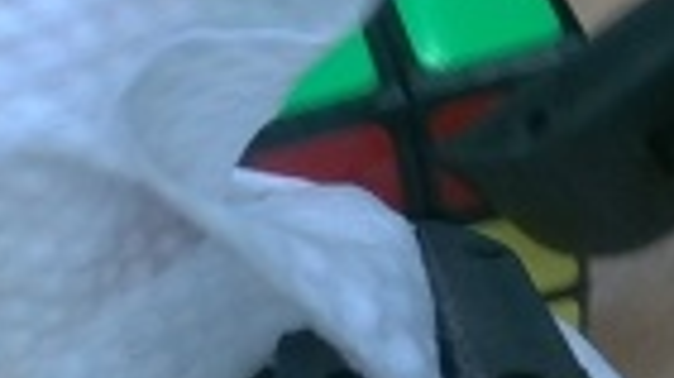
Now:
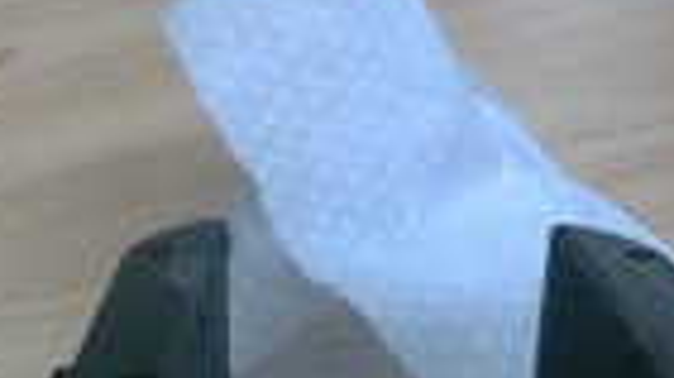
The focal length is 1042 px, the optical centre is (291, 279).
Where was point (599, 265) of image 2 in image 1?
on the gripper
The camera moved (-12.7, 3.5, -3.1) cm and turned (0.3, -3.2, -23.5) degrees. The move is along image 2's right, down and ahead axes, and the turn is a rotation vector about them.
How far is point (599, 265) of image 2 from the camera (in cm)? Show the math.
Match in image 1: it moves with the camera, so can't triangulate
Depth ≈ 9.0 cm
